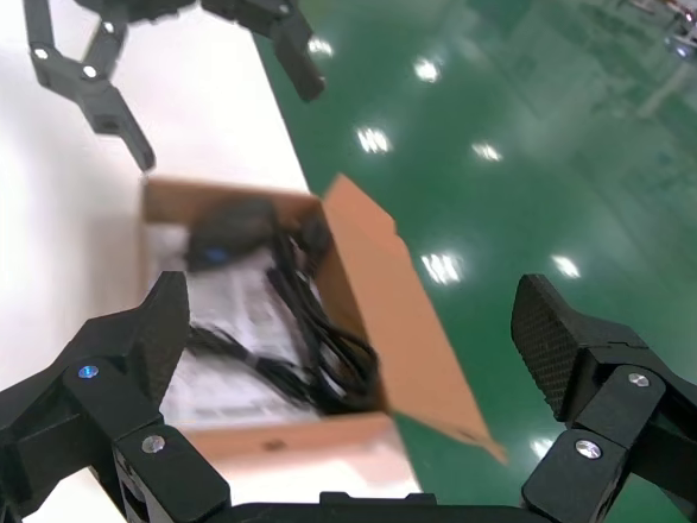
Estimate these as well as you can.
[request] the point at (171, 479) or the mouse @ (222, 230) nearer to camera
[reply] The point at (171, 479).
[request] For this image, is the point at (32, 200) less than 900mm away from the camera? Reply YES or NO.
[reply] YES.
[request] Which is the more distant of the point at (664, 401) and the point at (375, 454)?
[reply] The point at (375, 454).
[request] So how far away from us is the point at (304, 473) in this picture?
[reply] Approximately 396mm.
[request] For this image, determine the depth of the point at (361, 377).
[reply] Approximately 445mm.
[request] the camera and the point at (245, 191) less than 760mm apart? Reply YES or NO.
[reply] YES.
